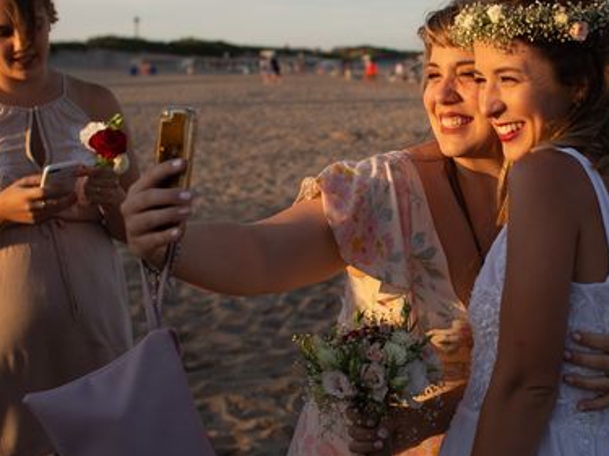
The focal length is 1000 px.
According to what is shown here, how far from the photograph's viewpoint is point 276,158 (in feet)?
58.0

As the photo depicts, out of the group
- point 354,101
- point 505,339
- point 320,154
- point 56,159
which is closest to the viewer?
point 505,339

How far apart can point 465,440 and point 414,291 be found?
43 centimetres

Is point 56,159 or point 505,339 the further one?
point 56,159

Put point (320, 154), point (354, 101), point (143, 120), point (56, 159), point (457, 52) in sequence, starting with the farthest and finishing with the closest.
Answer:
1. point (354, 101)
2. point (143, 120)
3. point (320, 154)
4. point (56, 159)
5. point (457, 52)

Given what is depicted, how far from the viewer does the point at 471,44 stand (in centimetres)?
215

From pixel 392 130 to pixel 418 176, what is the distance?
2131 centimetres

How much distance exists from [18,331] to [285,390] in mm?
3318

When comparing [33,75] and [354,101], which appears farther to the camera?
[354,101]

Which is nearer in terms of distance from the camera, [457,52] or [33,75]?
[457,52]

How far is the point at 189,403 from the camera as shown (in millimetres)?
2123

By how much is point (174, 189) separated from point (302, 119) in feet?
83.6

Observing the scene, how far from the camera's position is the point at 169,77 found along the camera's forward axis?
202ft

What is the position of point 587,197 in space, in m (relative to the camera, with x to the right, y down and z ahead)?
(0.53, -0.06, 1.85)

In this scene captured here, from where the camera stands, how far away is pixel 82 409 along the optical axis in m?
2.10

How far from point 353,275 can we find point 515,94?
0.65 meters

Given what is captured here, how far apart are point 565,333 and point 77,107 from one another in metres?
1.90

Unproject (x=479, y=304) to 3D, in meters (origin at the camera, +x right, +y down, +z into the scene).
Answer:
(0.35, 0.15, 2.00)

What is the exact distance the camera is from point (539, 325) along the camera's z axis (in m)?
1.82

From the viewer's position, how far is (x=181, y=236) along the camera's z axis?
1.93m

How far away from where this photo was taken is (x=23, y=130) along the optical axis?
3.10 meters

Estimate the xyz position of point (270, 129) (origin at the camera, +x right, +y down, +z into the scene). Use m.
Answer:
(-0.80, -2.33, 23.81)

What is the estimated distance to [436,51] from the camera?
2.41 metres
